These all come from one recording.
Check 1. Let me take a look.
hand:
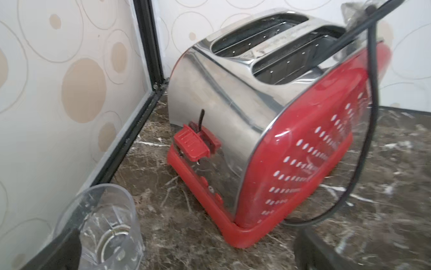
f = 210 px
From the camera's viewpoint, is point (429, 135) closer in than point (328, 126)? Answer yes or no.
No

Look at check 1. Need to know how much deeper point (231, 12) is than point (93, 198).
Point (231, 12) is 192 mm farther back.

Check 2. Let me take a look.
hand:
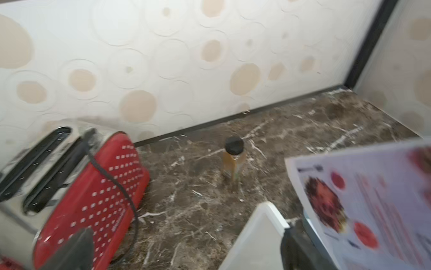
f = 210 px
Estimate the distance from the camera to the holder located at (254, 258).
The holder located at (254, 258) sits about 310 mm away.

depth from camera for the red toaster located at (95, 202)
It's about 338 mm away.

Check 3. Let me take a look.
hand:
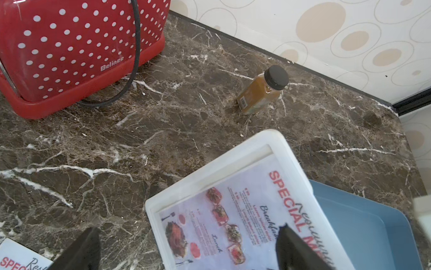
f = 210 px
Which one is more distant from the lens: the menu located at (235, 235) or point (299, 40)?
Point (299, 40) is further away.

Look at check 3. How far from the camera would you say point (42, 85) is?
Estimated at 237 mm.

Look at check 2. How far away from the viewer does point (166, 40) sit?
It's roughly 496 mm from the lens.

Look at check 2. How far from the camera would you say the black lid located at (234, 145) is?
Approximately 483 mm.

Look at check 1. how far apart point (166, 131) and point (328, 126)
Roughly 290 mm.

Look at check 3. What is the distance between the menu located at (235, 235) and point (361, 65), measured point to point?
Roughly 649 mm.

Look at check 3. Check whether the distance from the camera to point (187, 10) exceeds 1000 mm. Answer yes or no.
No

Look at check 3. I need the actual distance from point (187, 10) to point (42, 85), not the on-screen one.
It's about 392 mm.

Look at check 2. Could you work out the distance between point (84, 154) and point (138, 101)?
Looks like 262 mm.

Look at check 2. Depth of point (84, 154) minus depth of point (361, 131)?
Depth difference is -336 mm.

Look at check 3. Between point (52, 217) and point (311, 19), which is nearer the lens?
It's point (52, 217).

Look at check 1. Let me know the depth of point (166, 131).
Maybe 420 mm.

